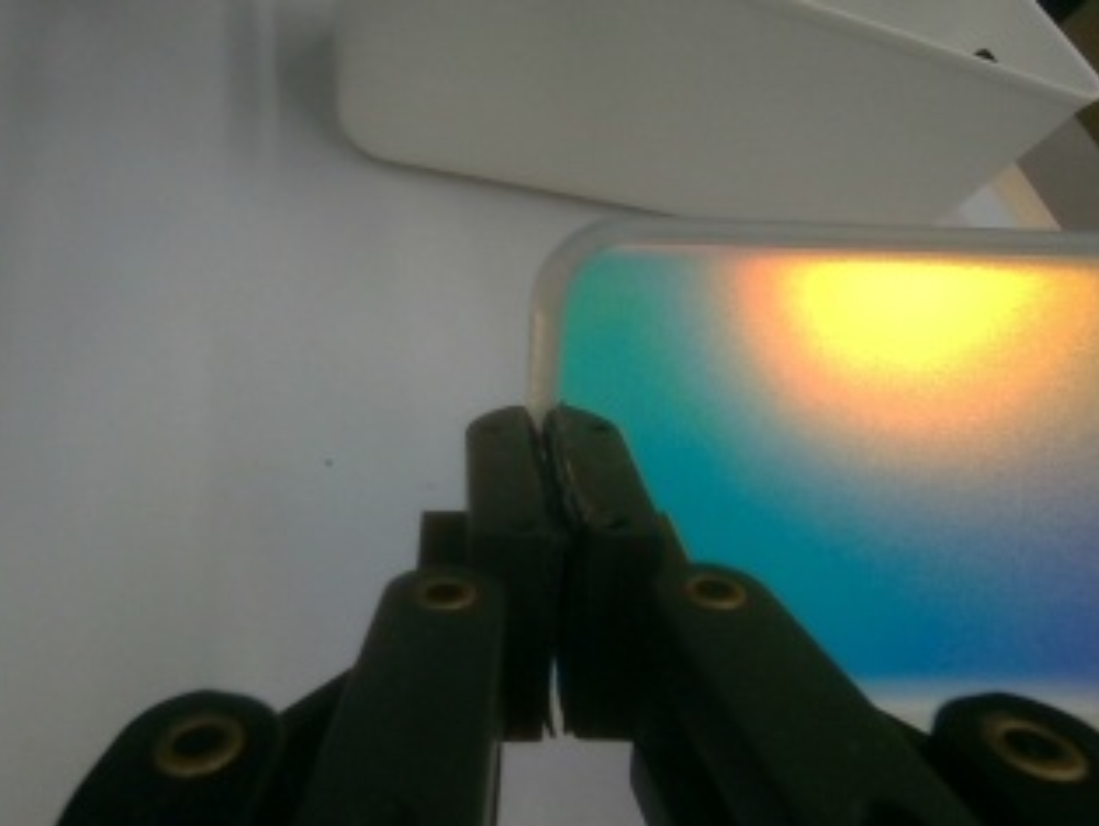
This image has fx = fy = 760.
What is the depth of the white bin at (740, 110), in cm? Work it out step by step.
True span: about 25.9 cm
Opposite edges: (341, 112), (1069, 112)
Span in the image = 1069 - 341 = 728 px
Depth = focal length * true span / span in the image = 760 * 25.9 / 728 = 27.0 cm
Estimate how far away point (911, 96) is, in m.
0.259
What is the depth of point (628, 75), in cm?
24.0
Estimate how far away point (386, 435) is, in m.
0.212
